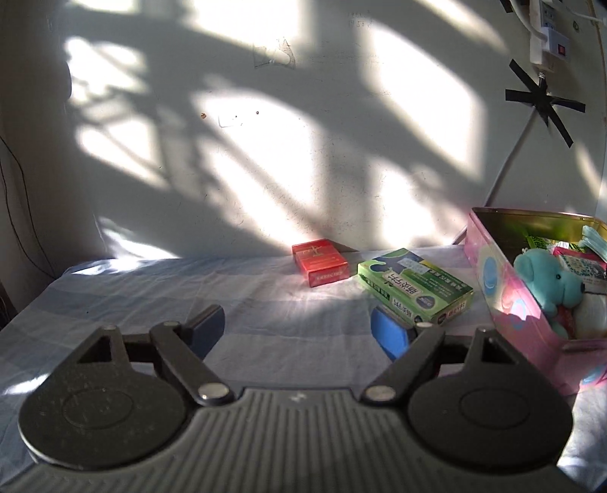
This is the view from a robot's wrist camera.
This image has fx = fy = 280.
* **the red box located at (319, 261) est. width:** 6 centimetres
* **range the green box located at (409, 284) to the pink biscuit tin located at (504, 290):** 11 centimetres
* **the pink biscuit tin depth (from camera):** 23 centimetres
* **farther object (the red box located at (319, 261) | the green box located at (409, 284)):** the red box
